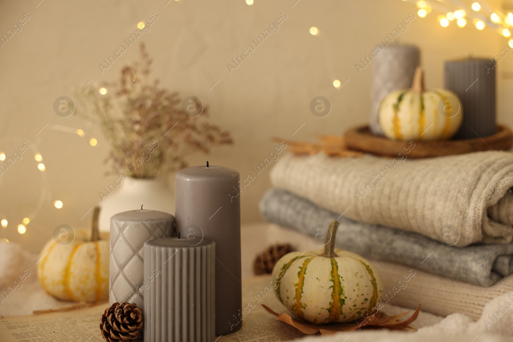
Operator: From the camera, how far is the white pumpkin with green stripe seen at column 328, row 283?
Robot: 0.659 m
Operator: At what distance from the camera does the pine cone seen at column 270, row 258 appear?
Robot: 0.848 m
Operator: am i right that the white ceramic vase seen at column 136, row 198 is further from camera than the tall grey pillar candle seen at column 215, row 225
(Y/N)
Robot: Y
